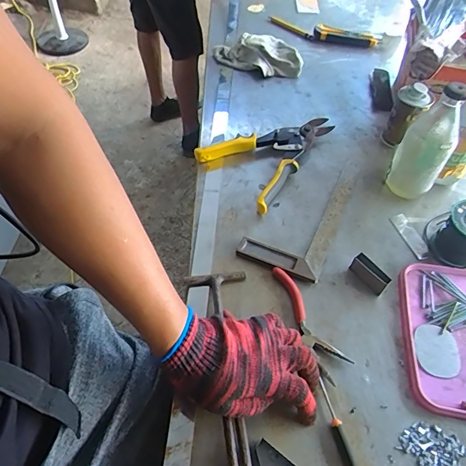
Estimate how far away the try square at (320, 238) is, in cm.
58.9
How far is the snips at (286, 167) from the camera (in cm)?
65.3
